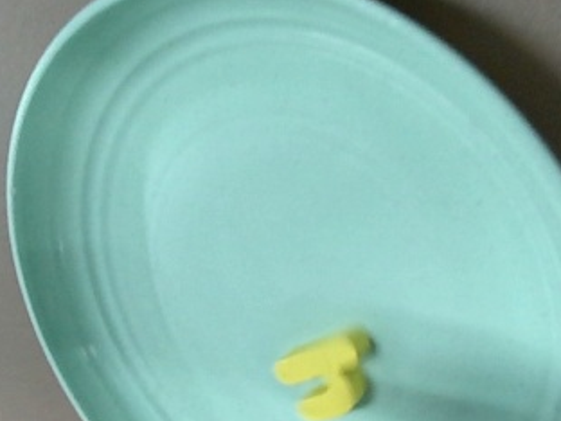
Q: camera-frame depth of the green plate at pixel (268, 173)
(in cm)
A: Approximately 20cm.
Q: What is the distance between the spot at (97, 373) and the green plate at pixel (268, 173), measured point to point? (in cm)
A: Approximately 11cm.
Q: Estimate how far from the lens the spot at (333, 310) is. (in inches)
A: Approximately 8in.
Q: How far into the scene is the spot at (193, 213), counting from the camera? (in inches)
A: Approximately 9in.
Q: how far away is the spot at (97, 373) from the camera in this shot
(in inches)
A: Approximately 10in.
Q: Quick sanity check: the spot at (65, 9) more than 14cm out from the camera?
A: Yep.
